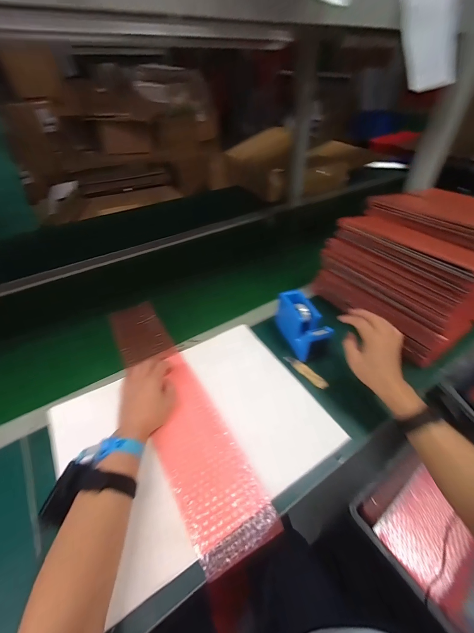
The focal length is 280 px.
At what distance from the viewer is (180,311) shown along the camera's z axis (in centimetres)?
101.7

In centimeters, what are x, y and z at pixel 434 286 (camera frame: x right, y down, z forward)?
(33.4, -5.1, 47.9)

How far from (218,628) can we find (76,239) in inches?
91.72

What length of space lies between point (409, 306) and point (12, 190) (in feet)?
8.53

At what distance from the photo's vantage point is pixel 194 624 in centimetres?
52.0

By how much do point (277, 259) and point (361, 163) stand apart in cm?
88.3

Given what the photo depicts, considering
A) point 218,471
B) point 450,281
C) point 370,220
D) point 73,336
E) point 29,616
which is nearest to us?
point 29,616

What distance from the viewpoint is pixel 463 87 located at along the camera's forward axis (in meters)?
0.63

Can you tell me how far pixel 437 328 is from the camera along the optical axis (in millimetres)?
495

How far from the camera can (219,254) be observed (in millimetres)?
1009

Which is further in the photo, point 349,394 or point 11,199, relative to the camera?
point 11,199

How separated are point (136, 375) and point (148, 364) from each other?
30 mm

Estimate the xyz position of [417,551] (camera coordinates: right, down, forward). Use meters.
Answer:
(0.371, 0.482, 0.578)

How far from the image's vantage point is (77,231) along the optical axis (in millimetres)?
2121

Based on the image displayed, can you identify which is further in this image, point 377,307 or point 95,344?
point 95,344

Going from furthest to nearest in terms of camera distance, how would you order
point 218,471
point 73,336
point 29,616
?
point 73,336 > point 218,471 > point 29,616

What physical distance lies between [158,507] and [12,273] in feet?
7.60

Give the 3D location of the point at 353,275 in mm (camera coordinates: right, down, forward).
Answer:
(247, -87, 601)

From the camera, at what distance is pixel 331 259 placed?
0.63m

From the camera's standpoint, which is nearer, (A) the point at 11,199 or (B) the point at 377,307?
(B) the point at 377,307

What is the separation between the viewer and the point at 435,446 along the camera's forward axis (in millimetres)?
371

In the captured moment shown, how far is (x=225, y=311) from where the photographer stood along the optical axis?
3.397 feet

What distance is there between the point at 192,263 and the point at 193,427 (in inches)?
26.97
